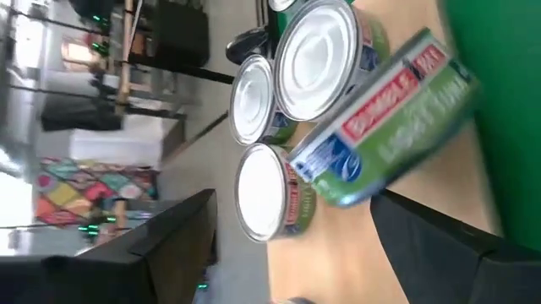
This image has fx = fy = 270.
Guess how far the tin at (275, 197) is from the lens. Answer in a sentence.
=> The tin at (275, 197) sits about 21.0 centimetres away.
Left or right: which way must the jaws travel to line up with the lid at (252, 102)? Tell me briefly.
=> Should be left.
How far sideways must you move the gripper to be aligned with the tin at (275, 197)? Tell me briefly.
=> 0.8 centimetres left to line up with the tin at (275, 197).
Would the hand remain short of the lid at (252, 102) following a 30 centimetres forward move along its axis? Reply YES or NO.
=> NO
